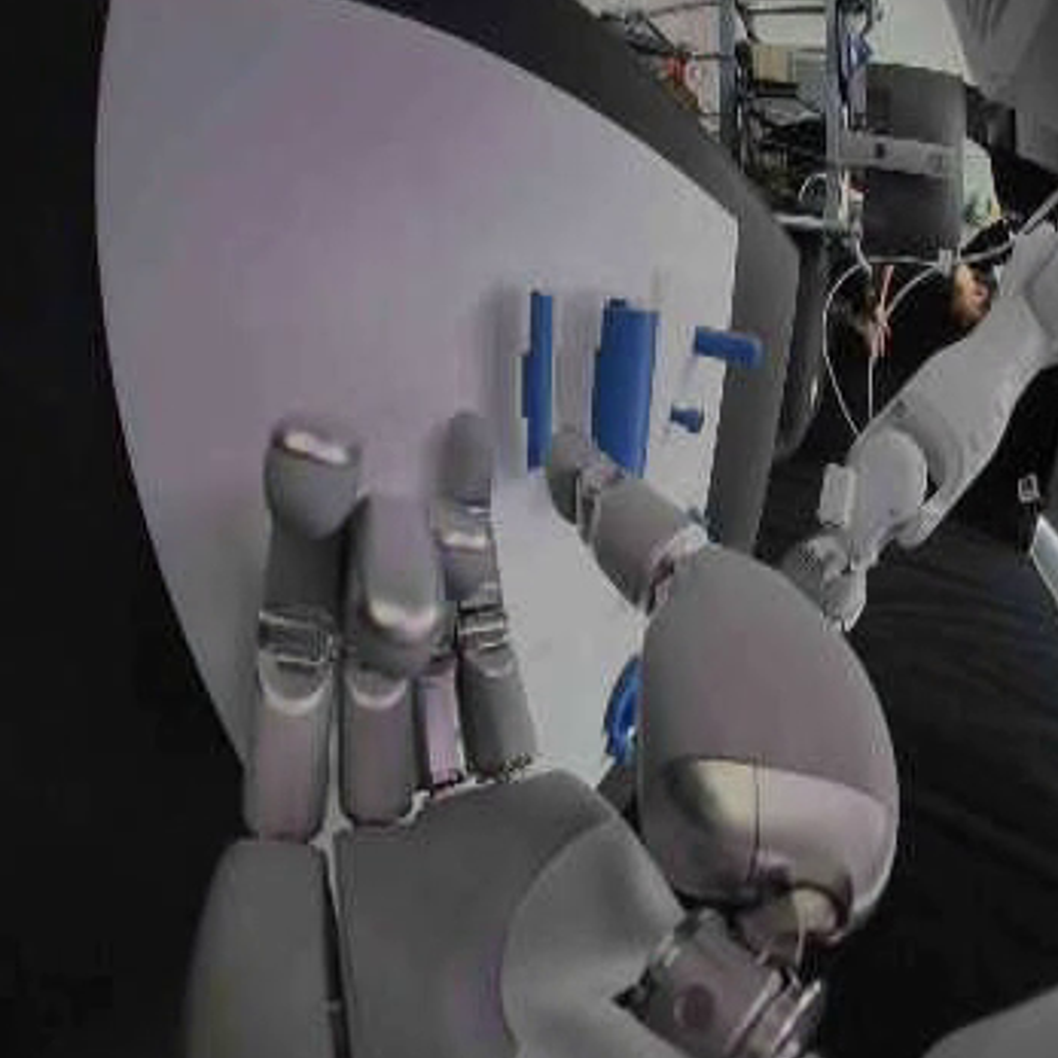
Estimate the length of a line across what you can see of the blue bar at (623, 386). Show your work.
Actual size ≈ 2.2 cm
Endpoints: (597, 384), (652, 389)
Size in the image = √((652 − 597)² + (389 − 384)²) = 55 px
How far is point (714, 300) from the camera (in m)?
0.267
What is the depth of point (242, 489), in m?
0.083
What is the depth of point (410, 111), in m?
0.086
